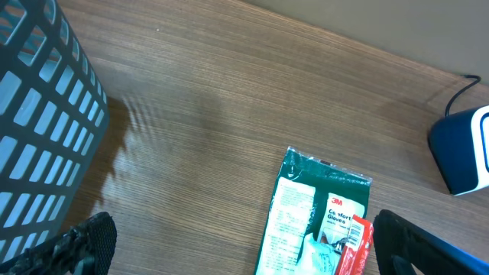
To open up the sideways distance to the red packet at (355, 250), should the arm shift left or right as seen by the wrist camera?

left

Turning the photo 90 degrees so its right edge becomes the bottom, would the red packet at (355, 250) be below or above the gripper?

below

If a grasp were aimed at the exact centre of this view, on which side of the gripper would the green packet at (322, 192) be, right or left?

right

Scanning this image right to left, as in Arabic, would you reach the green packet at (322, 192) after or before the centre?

before

